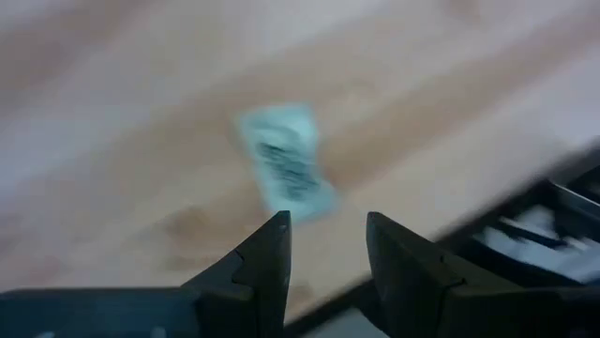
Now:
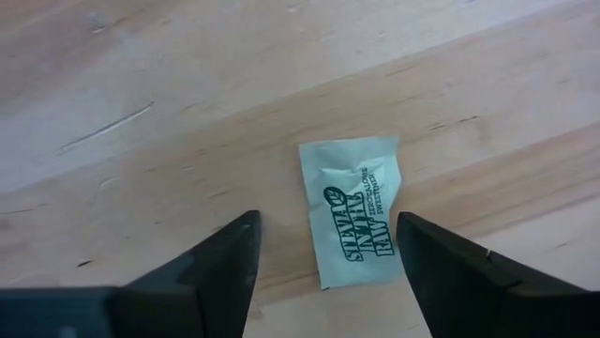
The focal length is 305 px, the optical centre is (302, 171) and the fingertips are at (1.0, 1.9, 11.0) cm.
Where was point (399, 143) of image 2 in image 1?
[308, 106]
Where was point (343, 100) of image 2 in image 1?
[261, 80]
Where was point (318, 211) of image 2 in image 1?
[261, 165]
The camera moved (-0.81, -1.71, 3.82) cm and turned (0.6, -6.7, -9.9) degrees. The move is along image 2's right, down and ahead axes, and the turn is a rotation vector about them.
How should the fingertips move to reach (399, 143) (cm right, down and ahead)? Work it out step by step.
Same point in image 1: (308, 106)
Lens distortion: small
Without the rotation = (308, 106) rotated by (-0.6, 6.7, 9.9) degrees = (355, 114)
Parallax in x = 355 - 399 = -44 px
Pixels from centre = 355 - 302 = 53 px
Depth = (focal length · move right - pixels from centre · move ahead) / parallax = (305 · (-0.81) - 53 · 3.82) / (-44) = (-247.05 - 202.46) / (-44) = -449.51 / (-44) = 10.2 cm
Right of the camera = (x - centre x) · depth / focal length = (399 - 302) · 10.2 / 305 = 3.2 cm
Down from the camera = (y - centre y) · depth / focal length = (143 - 171) · 10.2 / 305 = -0.9 cm
From the fingertips = (right, down, depth) - fingertips = (3.2, -0.9, 10.2) - (1.0, 1.9, 11.0) = (2.2, -2.8, -0.8) cm
If I closed now, would that point be between the fingertips? no
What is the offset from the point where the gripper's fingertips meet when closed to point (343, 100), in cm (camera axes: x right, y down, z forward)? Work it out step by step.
Same point in image 1: (261, 80)
Lens distortion: small
Without the rotation = (261, 80) rotated by (-0.6, 6.7, 9.9) degrees = (313, 81)
Parallax in x = 313 - 343 = -30 px
Pixels from centre = 313 - 302 = 11 px
Depth = (focal length · move right - pixels from centre · move ahead) / parallax = (305 · (-0.81) - 11 · 3.82) / (-30) = (-247.05 - 42.02) / (-30) = -289.07 / (-30) = 9.6 cm
Right of the camera = (x - centre x) · depth / focal length = (343 - 302) · 9.6 / 305 = 1.3 cm
Down from the camera = (y - centre y) · depth / focal length = (100 - 171) · 9.6 / 305 = -2.2 cm
From the fingertips = (right, down, depth) - fingertips = (1.3, -2.2, 9.6) - (1.0, 1.9, 11.0) = (0.3, -4.1, -1.4) cm
If I closed now, would that point be between the fingertips? no
